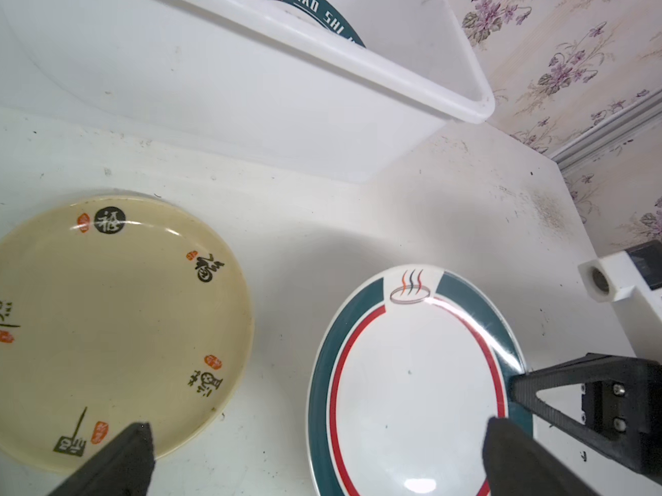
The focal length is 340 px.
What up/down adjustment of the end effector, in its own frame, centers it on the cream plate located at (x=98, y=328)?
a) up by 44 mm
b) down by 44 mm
b) down by 44 mm
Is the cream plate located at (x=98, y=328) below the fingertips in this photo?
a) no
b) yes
a) no
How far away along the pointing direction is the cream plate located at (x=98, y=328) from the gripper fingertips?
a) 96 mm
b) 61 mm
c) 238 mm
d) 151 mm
a) 96 mm
